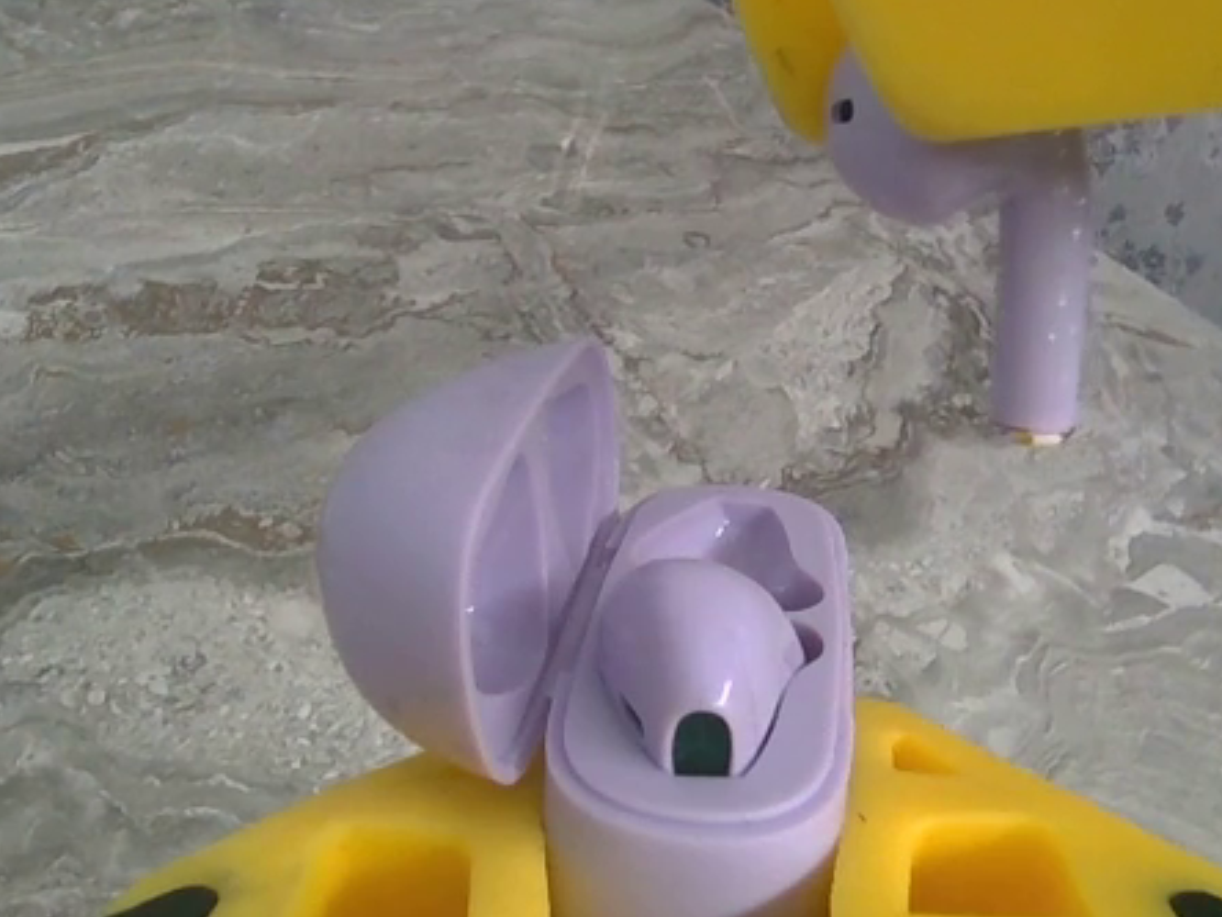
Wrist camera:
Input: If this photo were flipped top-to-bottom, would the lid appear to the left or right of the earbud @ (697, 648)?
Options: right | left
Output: left
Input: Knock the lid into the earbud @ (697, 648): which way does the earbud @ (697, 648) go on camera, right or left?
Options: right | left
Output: right
